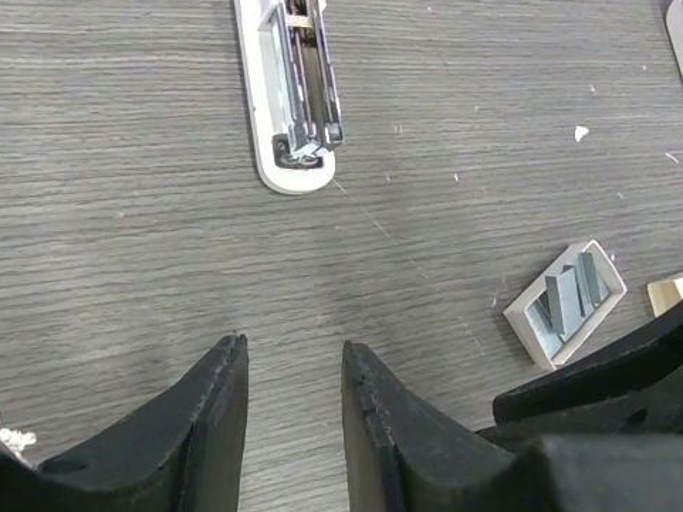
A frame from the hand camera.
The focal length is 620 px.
**Question:** Camera-to-pixel (604, 308) range? (Unit: meters) Number only.
**Answer:** 0.282

**Question:** Camera-to-pixel (29, 209) range? (Unit: meters) Number only.
**Answer:** 0.192

**Question:** Camera-to-pixel (281, 41) range? (Unit: meters) Number only.
**Answer:** 0.219

